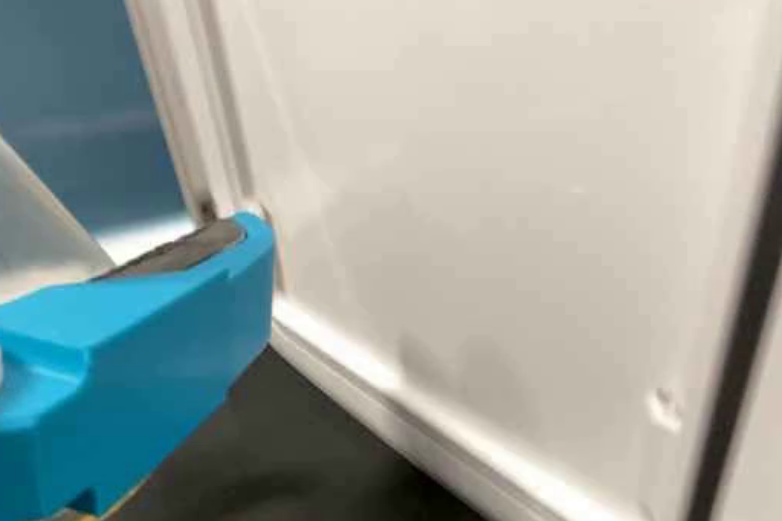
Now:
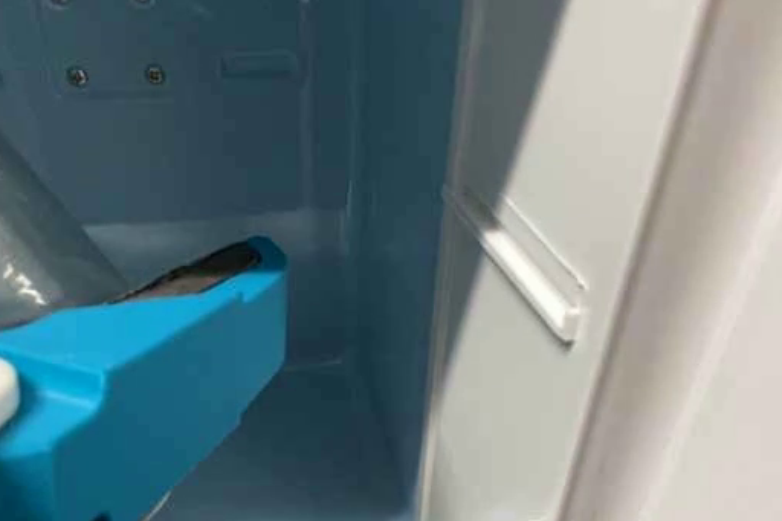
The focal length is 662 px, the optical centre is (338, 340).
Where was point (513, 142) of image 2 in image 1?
out of view
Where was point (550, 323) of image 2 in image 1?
out of view
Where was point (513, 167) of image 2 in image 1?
out of view
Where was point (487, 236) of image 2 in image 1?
out of view
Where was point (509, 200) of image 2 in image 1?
out of view
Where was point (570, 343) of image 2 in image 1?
out of view
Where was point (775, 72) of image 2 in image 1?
out of view
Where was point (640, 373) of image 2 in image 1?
out of view
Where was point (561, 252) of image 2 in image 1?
out of view
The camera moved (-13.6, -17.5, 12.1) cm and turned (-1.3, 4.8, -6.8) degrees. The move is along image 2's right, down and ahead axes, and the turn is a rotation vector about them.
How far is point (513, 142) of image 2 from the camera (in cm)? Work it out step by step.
Match in image 1: out of view, so can't triangulate
Depth ≈ 14.5 cm
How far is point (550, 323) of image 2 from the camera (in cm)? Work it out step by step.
Match in image 1: out of view, so can't triangulate
Depth ≈ 13.3 cm
